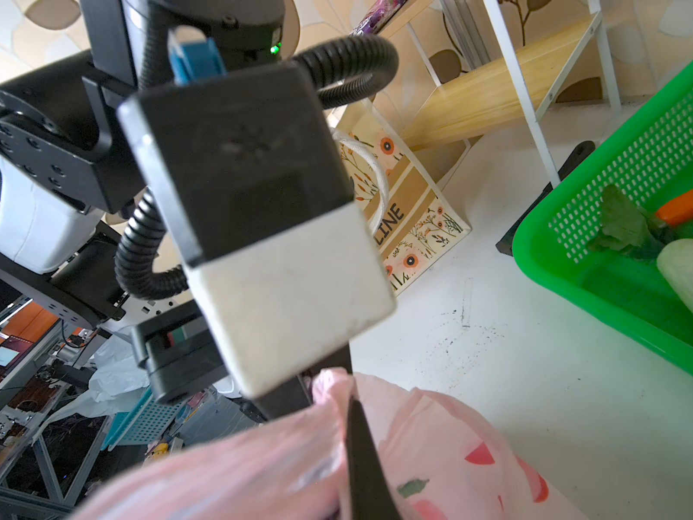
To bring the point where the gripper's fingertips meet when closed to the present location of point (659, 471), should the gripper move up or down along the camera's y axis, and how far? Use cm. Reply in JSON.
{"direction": "down", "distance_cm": 11.0}

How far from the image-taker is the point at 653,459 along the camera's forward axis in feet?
0.800

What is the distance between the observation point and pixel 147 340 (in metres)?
0.104

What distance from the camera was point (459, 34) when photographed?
0.673 metres

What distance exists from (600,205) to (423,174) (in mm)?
242

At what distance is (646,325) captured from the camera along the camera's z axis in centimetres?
22.2

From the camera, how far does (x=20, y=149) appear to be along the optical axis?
0.484 ft

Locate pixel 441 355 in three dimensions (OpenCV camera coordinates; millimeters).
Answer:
(138, 130, 428)

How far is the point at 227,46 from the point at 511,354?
0.404 meters

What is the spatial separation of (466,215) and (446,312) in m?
0.208

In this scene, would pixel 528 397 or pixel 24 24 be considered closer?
pixel 528 397

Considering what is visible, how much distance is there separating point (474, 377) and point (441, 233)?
0.260 metres

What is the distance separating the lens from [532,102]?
366 mm

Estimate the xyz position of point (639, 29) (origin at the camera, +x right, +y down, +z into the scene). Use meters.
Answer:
(0.436, -0.323, 0.431)

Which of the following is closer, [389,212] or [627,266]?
[627,266]

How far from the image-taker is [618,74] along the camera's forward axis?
490 mm

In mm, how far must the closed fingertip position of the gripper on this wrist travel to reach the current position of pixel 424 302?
437

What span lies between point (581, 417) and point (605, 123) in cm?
46.0

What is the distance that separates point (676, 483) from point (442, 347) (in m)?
0.237

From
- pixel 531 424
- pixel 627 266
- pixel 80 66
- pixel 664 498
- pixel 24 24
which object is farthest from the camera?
pixel 24 24

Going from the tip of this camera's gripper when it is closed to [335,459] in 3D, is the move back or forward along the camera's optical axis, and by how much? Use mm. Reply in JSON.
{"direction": "back", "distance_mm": 25}

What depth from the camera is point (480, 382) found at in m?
0.370

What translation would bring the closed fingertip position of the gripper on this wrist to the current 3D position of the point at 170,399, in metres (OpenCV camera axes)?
(-0.061, -0.002, 0.009)

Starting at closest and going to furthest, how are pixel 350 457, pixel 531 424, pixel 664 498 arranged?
pixel 350 457
pixel 664 498
pixel 531 424

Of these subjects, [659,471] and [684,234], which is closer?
[659,471]

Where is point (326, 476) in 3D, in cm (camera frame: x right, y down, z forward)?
(-0.5, 4.7, 6.9)

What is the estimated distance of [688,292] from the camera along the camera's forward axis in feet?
0.850
